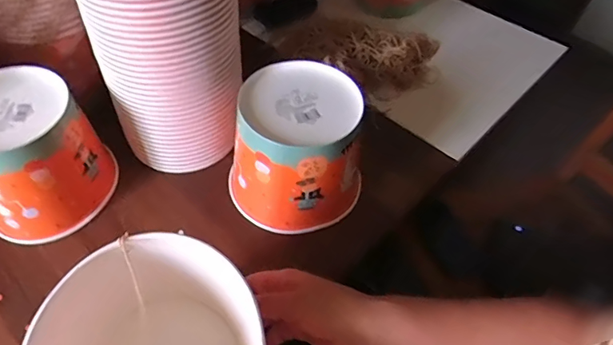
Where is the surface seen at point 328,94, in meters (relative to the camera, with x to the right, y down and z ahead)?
(0.022, -0.084, 0.484)

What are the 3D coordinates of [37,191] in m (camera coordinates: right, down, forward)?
(-0.281, 0.020, 0.442)

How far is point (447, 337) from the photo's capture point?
385 millimetres

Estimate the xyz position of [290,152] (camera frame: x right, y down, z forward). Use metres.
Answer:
(-0.017, -0.019, 0.435)

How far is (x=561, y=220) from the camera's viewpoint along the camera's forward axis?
0.94 m

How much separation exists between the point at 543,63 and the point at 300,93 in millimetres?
555

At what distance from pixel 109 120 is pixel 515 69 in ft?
2.33

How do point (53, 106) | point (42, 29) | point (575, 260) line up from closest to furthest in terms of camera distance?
point (53, 106), point (42, 29), point (575, 260)

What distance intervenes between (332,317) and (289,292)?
0.134ft

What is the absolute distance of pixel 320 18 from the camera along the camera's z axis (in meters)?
0.72

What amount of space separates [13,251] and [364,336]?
15.70 inches

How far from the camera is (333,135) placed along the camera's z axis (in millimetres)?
450

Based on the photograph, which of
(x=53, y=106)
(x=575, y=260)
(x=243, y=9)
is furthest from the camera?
(x=575, y=260)

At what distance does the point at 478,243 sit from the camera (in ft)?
3.25

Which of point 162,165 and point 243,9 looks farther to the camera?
point 243,9

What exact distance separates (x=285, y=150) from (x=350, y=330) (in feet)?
0.57

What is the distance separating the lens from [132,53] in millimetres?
445

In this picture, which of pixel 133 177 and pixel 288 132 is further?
pixel 133 177

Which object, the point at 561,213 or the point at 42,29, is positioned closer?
the point at 42,29

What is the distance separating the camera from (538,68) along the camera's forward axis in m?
0.84

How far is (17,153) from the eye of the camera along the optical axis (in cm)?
40.8

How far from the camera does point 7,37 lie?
48.6cm

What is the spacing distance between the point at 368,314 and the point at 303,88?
0.25 meters
